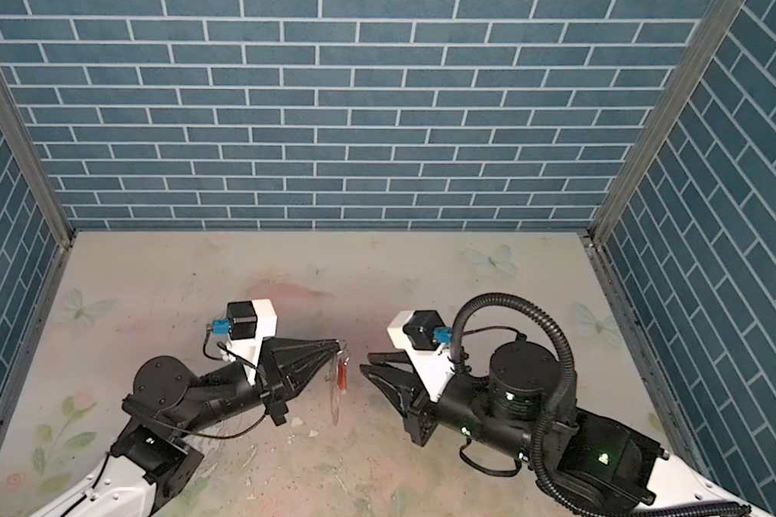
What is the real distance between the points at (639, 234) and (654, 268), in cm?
8.6
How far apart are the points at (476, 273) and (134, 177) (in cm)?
73.9
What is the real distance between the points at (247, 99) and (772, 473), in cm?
101.4
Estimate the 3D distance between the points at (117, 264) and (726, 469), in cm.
116.7
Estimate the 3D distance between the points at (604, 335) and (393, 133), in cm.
55.7
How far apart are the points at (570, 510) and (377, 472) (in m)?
0.446
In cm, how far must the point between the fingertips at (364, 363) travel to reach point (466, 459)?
15.2
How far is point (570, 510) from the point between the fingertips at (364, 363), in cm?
25.7
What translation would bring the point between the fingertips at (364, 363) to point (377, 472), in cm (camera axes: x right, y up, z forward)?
4.3, -20.9, 24.1
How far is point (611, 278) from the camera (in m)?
1.219
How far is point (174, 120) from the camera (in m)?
1.056
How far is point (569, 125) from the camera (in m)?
1.068
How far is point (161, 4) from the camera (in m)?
0.892
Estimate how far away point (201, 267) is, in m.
1.184
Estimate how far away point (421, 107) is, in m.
1.033
